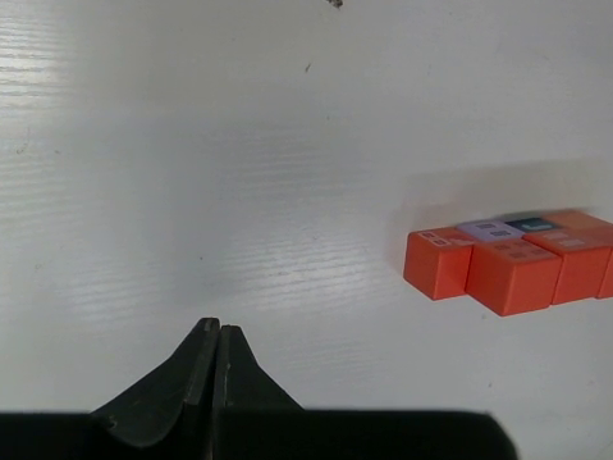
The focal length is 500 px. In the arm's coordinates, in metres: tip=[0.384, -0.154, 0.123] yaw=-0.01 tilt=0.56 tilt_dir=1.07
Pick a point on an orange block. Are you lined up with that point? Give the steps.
Orange block: at (515, 274)
Going straight down, the gripper lands at: (163, 228)
Offset right in the image ≈ 0.160 m
Offset up in the image ≈ -0.017 m
Image right, in the arm's axes = (cos(yaw), sin(yaw)) = (cos(-0.01), sin(-0.01)) = (1.000, -0.010)
Image up, in the arm's axes = (-sin(yaw), cos(yaw)) = (0.010, 1.000)
Move = offset right × image right + offset up × image up = 0.160 × (1.000, -0.010) + (-0.017) × (0.010, 1.000) = (0.160, -0.019) m
Goal = tip + move = (0.384, -0.154) + (0.160, -0.019) = (0.544, -0.173) m
Distance to move = √(0.160² + (-0.019)²) = 0.161 m
Lined up (within 0.02 m)? 0.161 ≥ 0.02, so no
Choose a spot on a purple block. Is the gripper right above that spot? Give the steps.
Purple block: at (484, 230)
Going straight down, the gripper lands at: (163, 228)
Offset right in the image ≈ 0.179 m
Offset up in the image ≈ -0.010 m
Image right, in the arm's axes = (cos(yaw), sin(yaw)) = (cos(-0.01), sin(-0.01)) = (1.000, -0.010)
Image up, in the arm's axes = (-sin(yaw), cos(yaw)) = (0.010, 1.000)
Move = offset right × image right + offset up × image up = 0.179 × (1.000, -0.010) + (-0.010) × (0.010, 1.000) = (0.179, -0.012) m
Goal = tip + move = (0.384, -0.154) + (0.179, -0.012) = (0.563, -0.166) m
Distance to move = √(0.179² + (-0.012)²) = 0.179 m
Lined up (within 0.02 m)? 0.179 ≥ 0.02, so no
